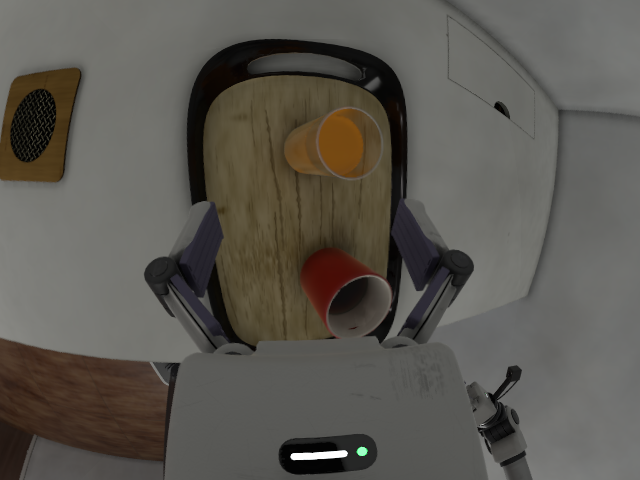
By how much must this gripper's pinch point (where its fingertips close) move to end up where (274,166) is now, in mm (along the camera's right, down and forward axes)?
(-45, -70, 142)

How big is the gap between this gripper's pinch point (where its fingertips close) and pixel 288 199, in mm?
166

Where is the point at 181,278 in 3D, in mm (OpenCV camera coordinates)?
(-53, 15, 88)

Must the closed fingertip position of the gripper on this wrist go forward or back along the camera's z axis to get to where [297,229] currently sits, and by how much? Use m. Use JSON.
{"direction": "forward", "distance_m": 0.173}

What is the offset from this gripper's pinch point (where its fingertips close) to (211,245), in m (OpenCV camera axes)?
(-0.047, 0.015, -0.017)

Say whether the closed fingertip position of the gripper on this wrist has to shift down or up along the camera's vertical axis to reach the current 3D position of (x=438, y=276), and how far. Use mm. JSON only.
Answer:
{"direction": "down", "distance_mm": 27}

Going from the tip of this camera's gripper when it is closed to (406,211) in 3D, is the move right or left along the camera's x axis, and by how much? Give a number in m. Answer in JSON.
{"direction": "right", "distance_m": 0.050}

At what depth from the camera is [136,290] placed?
0.26 m

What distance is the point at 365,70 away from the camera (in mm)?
260

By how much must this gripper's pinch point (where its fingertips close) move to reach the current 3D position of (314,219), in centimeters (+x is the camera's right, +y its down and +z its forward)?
(0.0, -1.2, 17.8)

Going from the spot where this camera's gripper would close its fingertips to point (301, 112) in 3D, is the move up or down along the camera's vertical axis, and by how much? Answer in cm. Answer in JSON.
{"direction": "up", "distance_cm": 13.4}

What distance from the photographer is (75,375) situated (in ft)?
2.81

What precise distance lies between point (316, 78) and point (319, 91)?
1.7 centimetres

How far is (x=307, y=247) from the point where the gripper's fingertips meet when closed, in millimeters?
186

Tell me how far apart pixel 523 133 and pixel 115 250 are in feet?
2.64

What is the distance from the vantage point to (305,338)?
36.0cm

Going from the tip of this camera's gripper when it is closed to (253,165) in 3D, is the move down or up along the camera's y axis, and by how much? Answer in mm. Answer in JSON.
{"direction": "up", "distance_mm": 70}

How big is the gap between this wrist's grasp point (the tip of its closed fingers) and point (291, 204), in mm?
167

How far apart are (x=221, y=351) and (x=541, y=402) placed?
1.06 m

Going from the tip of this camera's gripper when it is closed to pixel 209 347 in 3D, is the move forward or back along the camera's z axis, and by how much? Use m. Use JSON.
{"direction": "back", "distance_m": 0.062}
